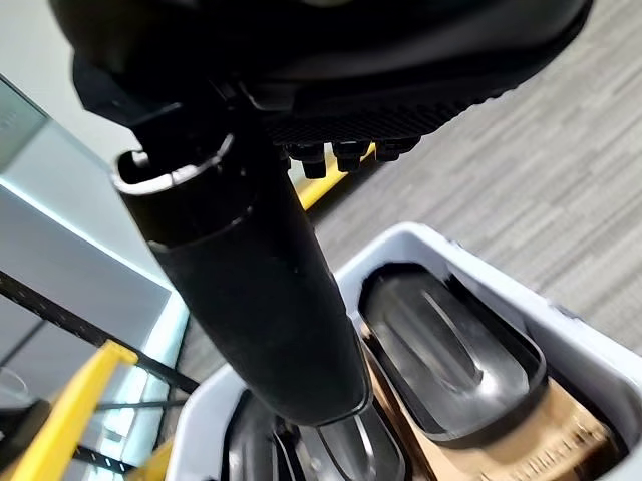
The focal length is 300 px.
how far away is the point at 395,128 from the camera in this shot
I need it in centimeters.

I'd say 7.2 cm.

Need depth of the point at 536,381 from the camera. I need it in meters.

0.286 m.

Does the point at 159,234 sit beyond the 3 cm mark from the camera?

yes

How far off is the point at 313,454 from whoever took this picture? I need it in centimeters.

Somewhere near 43.6 cm.

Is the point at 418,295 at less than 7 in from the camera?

no

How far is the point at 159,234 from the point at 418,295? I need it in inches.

Just about 16.6 in.

